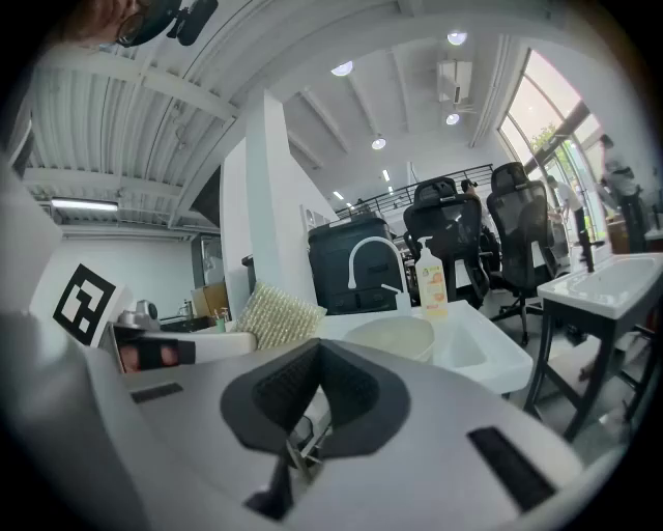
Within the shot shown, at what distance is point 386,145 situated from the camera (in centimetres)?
462.0

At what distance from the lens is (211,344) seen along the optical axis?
0.361 feet

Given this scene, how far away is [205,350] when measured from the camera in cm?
10.5

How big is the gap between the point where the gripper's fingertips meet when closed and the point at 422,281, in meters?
0.544

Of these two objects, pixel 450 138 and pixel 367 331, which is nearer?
pixel 367 331

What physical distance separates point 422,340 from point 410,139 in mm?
6637

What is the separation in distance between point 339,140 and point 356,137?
66.1 cm

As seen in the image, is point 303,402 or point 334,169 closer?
point 303,402

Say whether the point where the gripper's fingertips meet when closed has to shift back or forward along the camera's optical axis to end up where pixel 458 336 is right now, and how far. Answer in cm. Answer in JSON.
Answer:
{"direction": "forward", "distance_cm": 25.7}

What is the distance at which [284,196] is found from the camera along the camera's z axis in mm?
822

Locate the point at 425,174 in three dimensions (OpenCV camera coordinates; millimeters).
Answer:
(3558, -3195, 4584)

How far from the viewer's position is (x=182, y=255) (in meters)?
2.644

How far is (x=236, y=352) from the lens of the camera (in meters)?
0.123

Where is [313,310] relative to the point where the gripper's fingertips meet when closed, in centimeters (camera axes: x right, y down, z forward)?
(-0.7, 0.0, 7.0)

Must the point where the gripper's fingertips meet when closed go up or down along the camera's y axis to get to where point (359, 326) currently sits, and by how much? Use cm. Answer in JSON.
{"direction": "down", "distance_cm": 18.6}

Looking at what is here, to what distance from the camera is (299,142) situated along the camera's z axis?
4.590 metres

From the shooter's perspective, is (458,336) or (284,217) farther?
(284,217)

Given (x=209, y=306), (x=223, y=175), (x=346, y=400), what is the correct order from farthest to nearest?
(x=223, y=175) → (x=209, y=306) → (x=346, y=400)

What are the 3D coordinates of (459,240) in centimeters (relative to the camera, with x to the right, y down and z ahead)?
(79.3, -14.4, 75.6)

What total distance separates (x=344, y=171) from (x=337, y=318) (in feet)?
20.228

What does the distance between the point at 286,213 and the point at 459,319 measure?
0.905 metres

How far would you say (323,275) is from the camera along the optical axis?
952 mm

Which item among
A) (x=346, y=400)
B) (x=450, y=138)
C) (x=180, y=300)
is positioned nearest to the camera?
(x=346, y=400)

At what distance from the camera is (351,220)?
847 millimetres

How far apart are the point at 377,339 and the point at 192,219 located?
146.41 inches

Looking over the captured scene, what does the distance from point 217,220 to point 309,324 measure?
9.421 feet

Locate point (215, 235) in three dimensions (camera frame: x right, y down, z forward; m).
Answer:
(-1.611, -0.421, 2.025)
